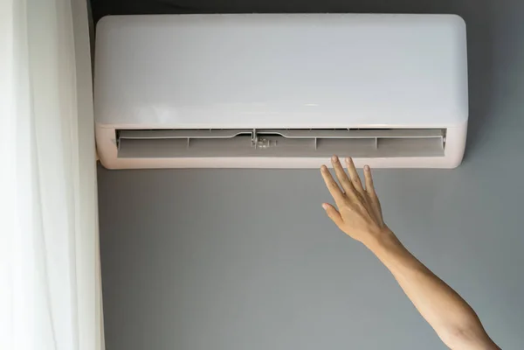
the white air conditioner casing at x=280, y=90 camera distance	224 cm
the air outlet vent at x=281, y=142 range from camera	235 cm
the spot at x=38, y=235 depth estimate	174 cm
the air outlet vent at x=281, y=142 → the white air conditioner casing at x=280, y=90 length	16 cm
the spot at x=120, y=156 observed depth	232 cm
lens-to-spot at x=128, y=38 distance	224 cm
